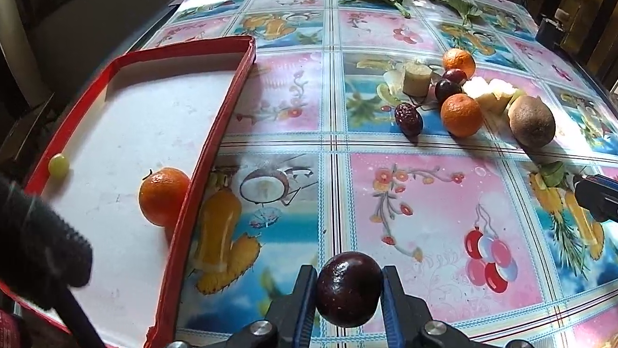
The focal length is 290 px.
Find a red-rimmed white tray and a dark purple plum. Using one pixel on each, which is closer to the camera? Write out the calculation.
Red-rimmed white tray: pixel (212, 127), depth ≈ 17.1 cm
Dark purple plum: pixel (349, 289), depth ≈ 10.5 cm
Compare the depths: 10.5 < 17.1
Closer: dark purple plum
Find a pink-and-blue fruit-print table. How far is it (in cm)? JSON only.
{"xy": [445, 211], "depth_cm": 18.6}
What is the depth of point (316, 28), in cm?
32.4
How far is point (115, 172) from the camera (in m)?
0.180
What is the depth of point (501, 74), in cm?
30.4
